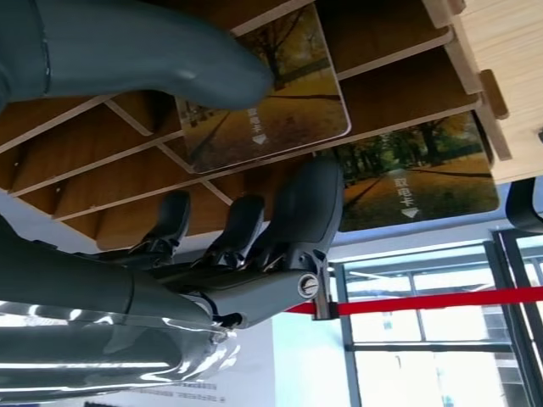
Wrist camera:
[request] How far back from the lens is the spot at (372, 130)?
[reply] 11.7 cm
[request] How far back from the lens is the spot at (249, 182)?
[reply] 15.8 cm
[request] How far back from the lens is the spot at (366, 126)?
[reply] 11.8 cm
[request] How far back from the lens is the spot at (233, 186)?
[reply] 15.4 cm
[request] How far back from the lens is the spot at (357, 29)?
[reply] 10.6 cm
